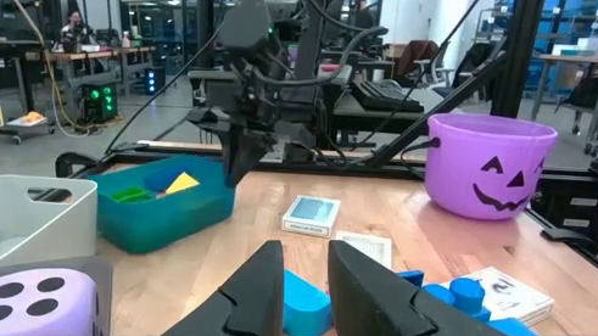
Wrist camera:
What depth does the camera see the surface at [385, 259] at in inches?
Answer: 17.4 in
Find out if the surface at [430, 102] is farther than 30 in from the camera
(yes/no)
Answer: Yes
Estimate the distance that separates the surface at [327, 190] and the surface at [497, 290]. [inches]
Answer: 13.2 in
From the camera's point of view, how much farther is the surface at [106, 107] than the surface at [327, 190] in inches?
Answer: 157.9 in
Which sits closer to the camera, the surface at [564, 26] or the surface at [344, 146], in this frame?
Answer: The surface at [344, 146]
How far is the surface at [497, 290] from where the picture was taken in inches?
Answer: 15.5 in
